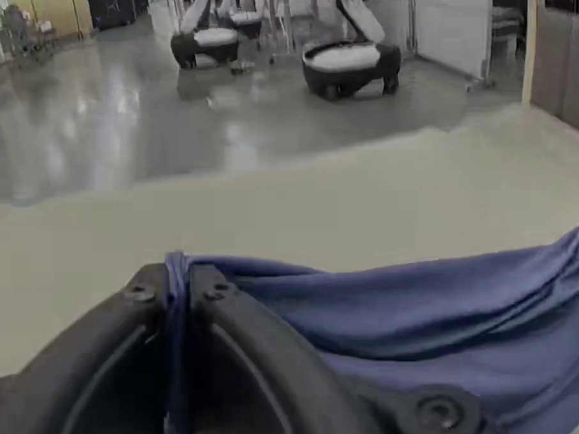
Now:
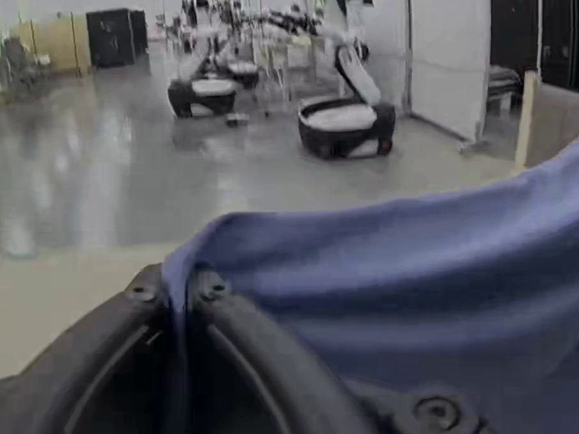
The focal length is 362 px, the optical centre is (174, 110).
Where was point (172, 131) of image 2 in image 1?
[178, 84]
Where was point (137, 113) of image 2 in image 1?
[142, 71]
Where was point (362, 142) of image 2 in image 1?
[367, 82]
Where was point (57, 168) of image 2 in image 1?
[65, 132]
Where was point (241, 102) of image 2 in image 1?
[245, 51]
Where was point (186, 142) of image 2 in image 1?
[192, 94]
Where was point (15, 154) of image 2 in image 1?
[23, 121]
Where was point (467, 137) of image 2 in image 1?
[473, 76]
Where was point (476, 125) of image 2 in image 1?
[482, 63]
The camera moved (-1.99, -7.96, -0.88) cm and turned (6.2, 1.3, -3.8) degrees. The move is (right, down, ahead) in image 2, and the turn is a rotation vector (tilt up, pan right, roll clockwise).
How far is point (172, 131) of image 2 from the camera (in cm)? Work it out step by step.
Same point in image 1: (178, 84)
Lens distortion: small
Without the rotation = (178, 84) rotated by (-6.2, -1.3, 3.8) degrees = (170, 123)
Disparity in y = 123 - 131 = -8 px, too small to triangulate
Depth by eye ≈ 351.5 cm
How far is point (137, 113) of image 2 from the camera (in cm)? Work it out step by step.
Same point in image 1: (142, 71)
Lens distortion: small
Without the rotation = (142, 71) rotated by (-6.2, -1.3, 3.8) degrees = (135, 108)
Disparity in y = 108 - 113 = -5 px, too small to triangulate
Depth by eye ≈ 425.1 cm
